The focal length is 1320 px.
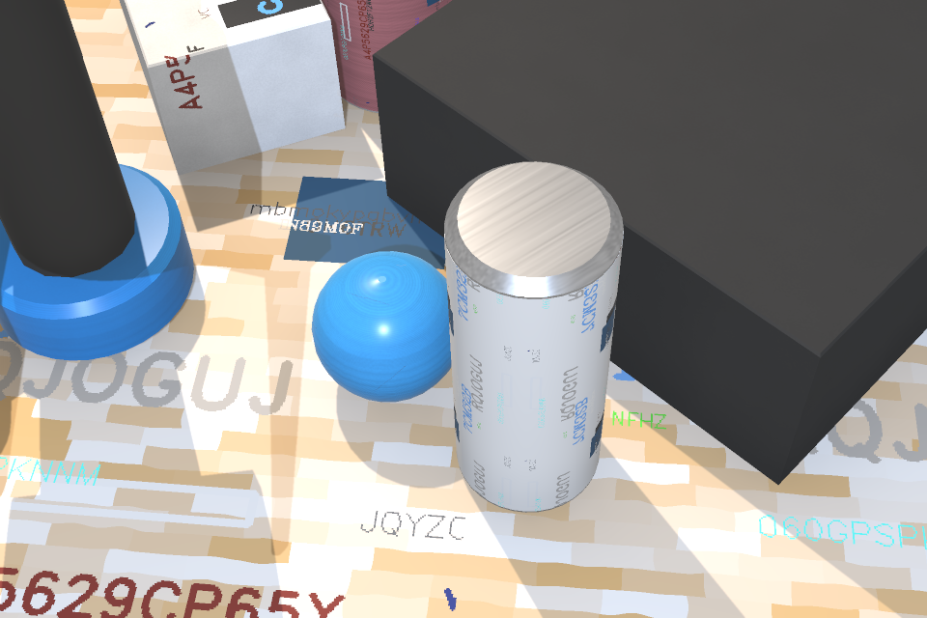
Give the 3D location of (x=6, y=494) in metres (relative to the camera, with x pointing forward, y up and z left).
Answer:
(0.487, -0.069, 0.169)

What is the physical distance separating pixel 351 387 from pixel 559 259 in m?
0.134

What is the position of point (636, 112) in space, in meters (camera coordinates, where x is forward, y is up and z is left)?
(0.484, 0.072, -0.064)

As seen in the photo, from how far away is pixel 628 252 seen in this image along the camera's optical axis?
0.461m

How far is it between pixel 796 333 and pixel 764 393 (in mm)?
37

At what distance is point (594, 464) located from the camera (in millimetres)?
474

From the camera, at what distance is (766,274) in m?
0.437

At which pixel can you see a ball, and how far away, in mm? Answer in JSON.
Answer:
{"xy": [383, 326], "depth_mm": 466}

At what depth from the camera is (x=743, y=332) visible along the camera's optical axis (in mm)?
439

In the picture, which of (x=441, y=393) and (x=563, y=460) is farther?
(x=441, y=393)

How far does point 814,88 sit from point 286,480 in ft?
0.802

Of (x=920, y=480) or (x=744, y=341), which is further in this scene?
(x=920, y=480)

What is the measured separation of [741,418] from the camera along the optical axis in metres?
0.472

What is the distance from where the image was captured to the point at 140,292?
0.504 meters

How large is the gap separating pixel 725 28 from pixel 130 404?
273mm

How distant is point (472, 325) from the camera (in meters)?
0.396

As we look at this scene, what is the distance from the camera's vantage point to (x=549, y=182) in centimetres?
39.4

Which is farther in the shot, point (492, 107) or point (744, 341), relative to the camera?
point (492, 107)
